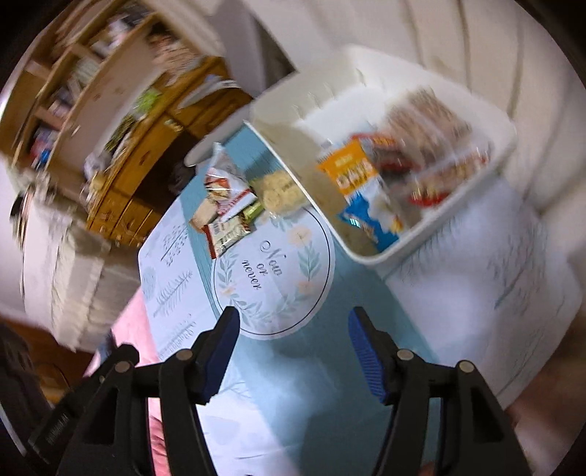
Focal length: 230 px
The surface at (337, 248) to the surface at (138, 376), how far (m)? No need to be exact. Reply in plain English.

Best guess: 0.24 metres.

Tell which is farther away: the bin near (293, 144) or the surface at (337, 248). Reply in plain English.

the bin near (293, 144)

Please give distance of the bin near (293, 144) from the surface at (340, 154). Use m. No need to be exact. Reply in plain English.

It's about 0.17 metres.

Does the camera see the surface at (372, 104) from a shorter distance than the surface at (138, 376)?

No.

